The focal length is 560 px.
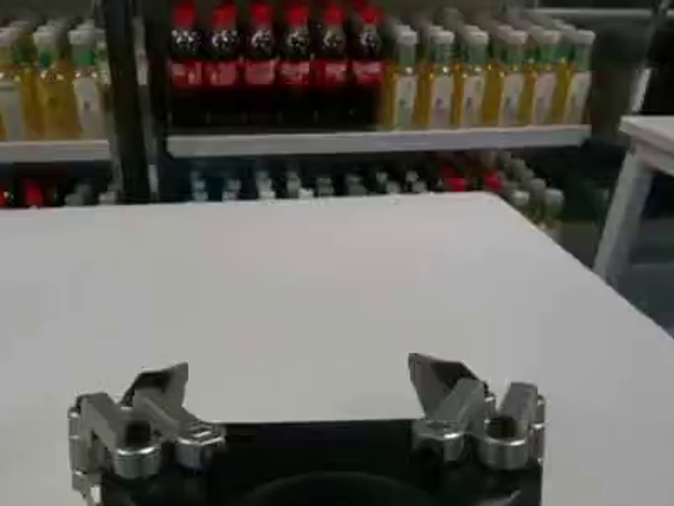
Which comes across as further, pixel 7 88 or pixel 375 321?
pixel 7 88

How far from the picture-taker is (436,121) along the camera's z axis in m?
1.171

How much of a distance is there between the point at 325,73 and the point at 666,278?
1614 millimetres

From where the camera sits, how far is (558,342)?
43.8cm

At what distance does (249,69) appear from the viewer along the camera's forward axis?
1.066m

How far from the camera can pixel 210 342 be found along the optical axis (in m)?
0.409

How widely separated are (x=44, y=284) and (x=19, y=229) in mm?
129

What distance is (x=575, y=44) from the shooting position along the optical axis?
3.809ft

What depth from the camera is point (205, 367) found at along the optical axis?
383 mm

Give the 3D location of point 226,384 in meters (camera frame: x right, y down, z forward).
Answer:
(-0.075, 0.088, 0.369)

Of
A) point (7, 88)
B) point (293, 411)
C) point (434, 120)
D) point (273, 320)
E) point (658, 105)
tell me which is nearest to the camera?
point (293, 411)

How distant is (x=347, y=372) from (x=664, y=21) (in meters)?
1.037

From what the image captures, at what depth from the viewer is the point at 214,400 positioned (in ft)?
1.163

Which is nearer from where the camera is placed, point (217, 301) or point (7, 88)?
point (217, 301)

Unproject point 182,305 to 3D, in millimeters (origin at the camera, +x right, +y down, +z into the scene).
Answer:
(-129, 43, 451)

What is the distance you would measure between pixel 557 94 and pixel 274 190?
627mm

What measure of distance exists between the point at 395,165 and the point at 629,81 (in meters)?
0.512

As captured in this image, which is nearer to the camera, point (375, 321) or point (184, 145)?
point (375, 321)

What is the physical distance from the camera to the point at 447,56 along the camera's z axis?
1119mm

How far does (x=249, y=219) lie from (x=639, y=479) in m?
0.420

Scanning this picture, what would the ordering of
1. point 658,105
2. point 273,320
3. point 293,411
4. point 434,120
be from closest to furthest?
point 293,411 < point 273,320 < point 434,120 < point 658,105

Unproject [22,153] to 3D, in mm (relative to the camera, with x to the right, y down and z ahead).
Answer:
(-603, -190, 1015)

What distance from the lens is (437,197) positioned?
68.6 centimetres
